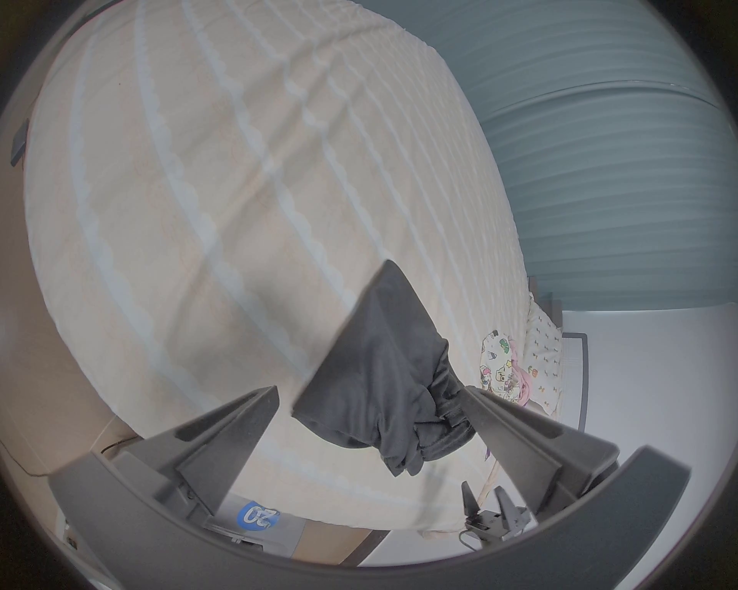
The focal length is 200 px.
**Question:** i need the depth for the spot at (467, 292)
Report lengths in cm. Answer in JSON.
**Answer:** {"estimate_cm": 40.3}

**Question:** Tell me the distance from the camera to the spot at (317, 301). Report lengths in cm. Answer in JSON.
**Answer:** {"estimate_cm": 18.0}

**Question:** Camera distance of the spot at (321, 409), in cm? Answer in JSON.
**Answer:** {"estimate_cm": 16.1}

